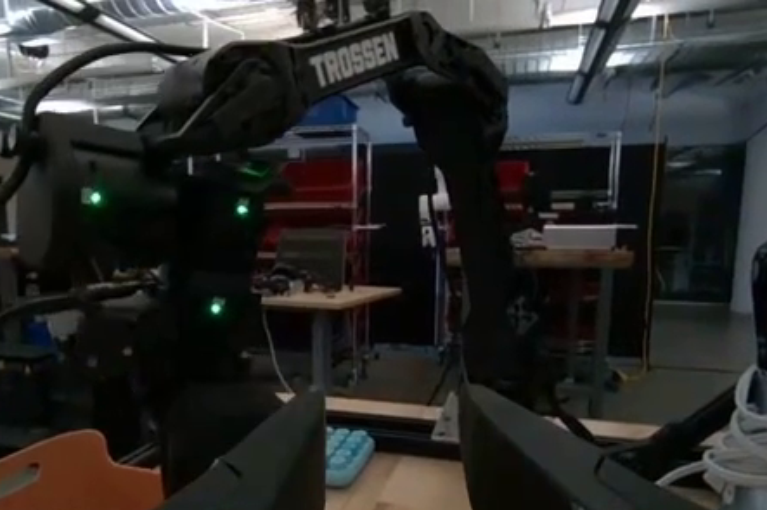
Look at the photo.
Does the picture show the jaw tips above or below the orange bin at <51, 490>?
above
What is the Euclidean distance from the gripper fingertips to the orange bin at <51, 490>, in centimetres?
44.9
